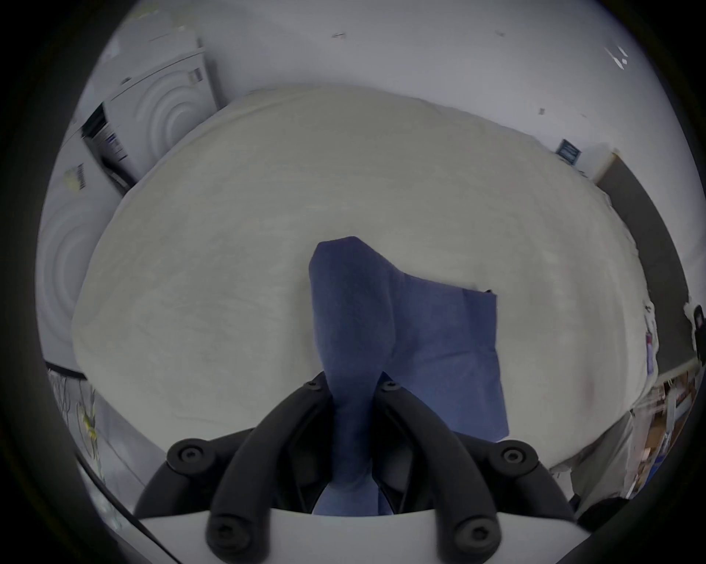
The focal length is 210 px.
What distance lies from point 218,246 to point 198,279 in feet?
0.182

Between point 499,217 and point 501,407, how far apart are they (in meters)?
0.315

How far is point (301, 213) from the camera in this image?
11.29 inches

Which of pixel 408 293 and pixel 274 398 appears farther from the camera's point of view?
pixel 408 293

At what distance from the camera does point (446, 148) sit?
1.299 ft

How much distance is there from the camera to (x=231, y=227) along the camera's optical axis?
0.889 ft

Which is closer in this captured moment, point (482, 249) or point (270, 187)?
point (482, 249)

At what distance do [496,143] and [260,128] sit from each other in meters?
0.721

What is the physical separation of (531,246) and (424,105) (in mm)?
654

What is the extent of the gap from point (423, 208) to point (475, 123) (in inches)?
25.75

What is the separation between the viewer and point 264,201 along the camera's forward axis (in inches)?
11.59

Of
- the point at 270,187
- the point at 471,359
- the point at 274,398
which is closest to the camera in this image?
the point at 274,398

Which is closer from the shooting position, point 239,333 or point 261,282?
point 239,333

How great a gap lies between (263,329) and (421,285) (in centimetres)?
18.8

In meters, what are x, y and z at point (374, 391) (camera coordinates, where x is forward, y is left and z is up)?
(0.090, -0.010, -0.052)

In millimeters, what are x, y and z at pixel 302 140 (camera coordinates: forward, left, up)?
(376, 112, 308)

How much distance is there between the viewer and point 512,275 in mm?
264

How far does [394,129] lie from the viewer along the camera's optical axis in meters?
0.421

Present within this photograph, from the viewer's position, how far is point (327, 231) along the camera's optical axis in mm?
275

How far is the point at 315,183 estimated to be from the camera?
12.36 inches

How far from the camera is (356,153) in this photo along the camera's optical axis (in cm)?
35.8

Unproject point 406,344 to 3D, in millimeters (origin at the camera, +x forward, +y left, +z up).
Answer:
(207, -55, -65)

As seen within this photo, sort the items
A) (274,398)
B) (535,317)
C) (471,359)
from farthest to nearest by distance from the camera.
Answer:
(535,317)
(471,359)
(274,398)
